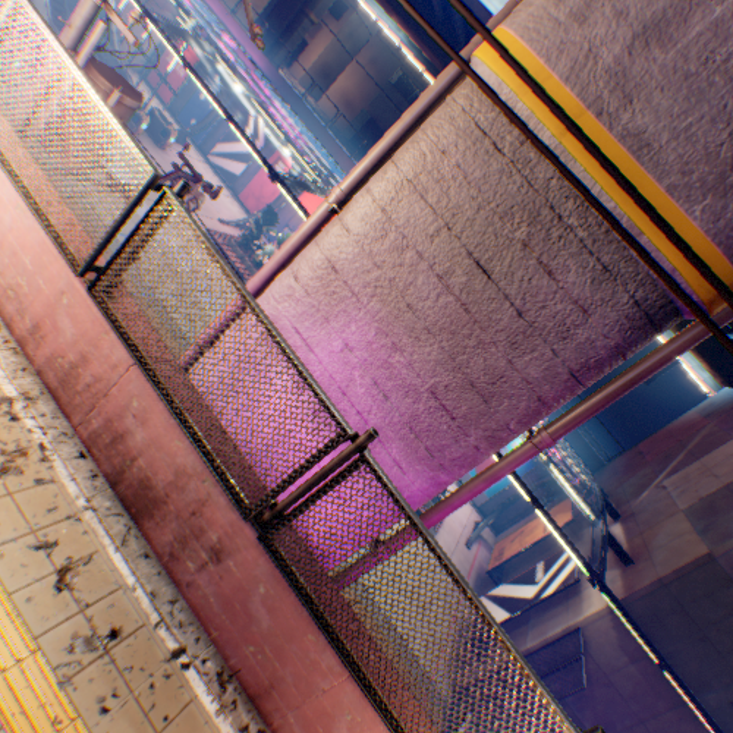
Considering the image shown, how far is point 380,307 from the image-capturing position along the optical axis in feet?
16.2

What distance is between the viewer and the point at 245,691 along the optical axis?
153 inches

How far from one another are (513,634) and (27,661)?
15.8 m

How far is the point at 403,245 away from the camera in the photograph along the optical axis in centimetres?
478

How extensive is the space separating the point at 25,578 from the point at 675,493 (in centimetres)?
1855

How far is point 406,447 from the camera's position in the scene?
4.94 m

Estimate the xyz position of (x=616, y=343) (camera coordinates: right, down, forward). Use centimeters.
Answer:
(227, -20, 413)

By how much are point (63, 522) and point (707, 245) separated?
5.65 meters

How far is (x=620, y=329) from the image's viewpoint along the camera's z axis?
161 inches

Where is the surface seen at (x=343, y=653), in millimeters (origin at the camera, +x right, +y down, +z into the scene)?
(-160, 2137, 3470)

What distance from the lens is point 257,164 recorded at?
3008cm

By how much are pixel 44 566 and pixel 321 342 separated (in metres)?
3.05

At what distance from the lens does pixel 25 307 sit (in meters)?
4.49

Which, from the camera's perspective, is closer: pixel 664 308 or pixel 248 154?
pixel 664 308

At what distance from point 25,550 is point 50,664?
2.67 ft

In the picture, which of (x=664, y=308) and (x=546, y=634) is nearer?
(x=664, y=308)

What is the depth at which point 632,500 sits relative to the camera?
1778 cm

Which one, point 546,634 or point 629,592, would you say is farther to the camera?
point 546,634

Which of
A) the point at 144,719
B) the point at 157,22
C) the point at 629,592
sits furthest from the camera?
the point at 157,22

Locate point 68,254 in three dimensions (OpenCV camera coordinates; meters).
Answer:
(-2.55, -0.96, 4.20)

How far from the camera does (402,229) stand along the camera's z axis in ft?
15.6

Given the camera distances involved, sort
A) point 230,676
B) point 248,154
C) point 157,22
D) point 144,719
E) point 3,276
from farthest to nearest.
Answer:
point 248,154 > point 157,22 > point 3,276 > point 230,676 > point 144,719

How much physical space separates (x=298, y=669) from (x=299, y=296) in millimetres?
3543
